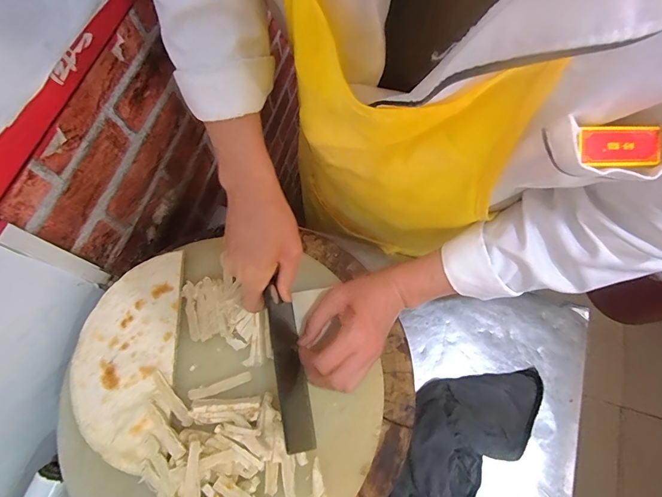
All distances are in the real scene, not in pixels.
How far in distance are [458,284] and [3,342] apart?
484 millimetres

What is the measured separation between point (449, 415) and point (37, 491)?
1.630ft

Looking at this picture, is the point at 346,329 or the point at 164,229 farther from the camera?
the point at 164,229

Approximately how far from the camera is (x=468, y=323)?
0.541 metres

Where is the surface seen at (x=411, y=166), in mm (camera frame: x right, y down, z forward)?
(66, -67, 301)

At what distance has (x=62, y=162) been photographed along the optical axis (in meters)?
0.398

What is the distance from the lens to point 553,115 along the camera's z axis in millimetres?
207

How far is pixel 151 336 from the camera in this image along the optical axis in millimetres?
434

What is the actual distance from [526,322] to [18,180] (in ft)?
2.093

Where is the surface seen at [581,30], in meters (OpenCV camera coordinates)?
(0.076, -0.066, 0.112)

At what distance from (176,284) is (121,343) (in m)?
0.090

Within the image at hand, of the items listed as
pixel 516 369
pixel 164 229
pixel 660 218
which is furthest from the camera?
pixel 164 229

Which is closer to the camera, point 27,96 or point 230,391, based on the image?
point 27,96

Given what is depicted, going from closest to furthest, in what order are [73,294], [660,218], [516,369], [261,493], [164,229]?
[660,218] → [261,493] → [73,294] → [516,369] → [164,229]

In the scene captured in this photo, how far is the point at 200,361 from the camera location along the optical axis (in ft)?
1.445

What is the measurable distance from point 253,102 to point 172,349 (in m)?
0.292

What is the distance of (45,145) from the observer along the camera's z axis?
374mm

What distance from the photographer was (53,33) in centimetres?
35.3

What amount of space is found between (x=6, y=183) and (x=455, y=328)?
55.3 centimetres

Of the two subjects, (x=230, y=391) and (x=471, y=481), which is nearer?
(x=230, y=391)

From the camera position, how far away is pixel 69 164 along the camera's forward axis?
0.406 metres

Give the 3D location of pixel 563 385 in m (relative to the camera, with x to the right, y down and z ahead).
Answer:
(0.321, 0.190, 0.509)

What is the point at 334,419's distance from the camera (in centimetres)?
41.8
